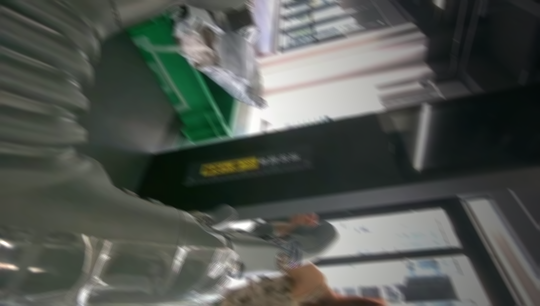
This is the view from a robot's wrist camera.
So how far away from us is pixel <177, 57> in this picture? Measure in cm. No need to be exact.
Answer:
Around 53 centimetres
